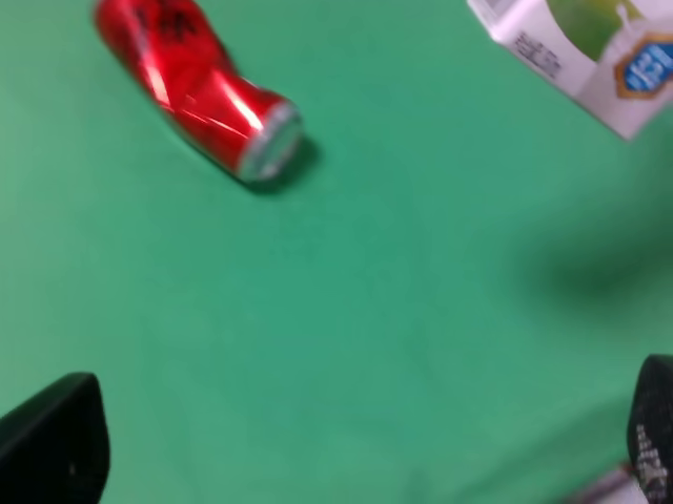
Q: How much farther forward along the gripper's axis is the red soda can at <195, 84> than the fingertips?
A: 260 millimetres
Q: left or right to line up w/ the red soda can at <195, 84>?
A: left
